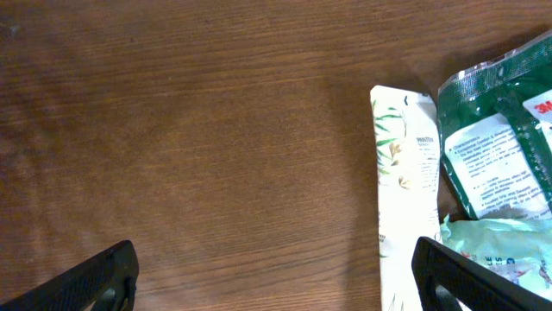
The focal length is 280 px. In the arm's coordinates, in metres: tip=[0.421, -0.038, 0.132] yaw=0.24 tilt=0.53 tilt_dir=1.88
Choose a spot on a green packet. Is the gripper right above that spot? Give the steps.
Green packet: at (495, 96)
Going straight down, the gripper lands at: (281, 208)
Gap right in the image ≈ 0.171 m
Gap up in the image ≈ 0.093 m
Image right, in the arm's axes = (cos(yaw), sin(yaw)) = (cos(0.24), sin(0.24)) = (0.971, 0.238)
Image up, in the arm's axes = (-sin(yaw), cos(yaw)) = (-0.238, 0.971)
Move = gap right × image right + gap up × image up = 0.171 × (0.971, 0.238) + 0.093 × (-0.238, 0.971) = (0.144, 0.131) m
New position = tip + move = (0.421, -0.038) + (0.144, 0.131) = (0.565, 0.093) m
Length of the move = √(0.144² + 0.131²) = 0.195 m
Lined up (within 0.02 m)? 0.195 ≥ 0.02, so no
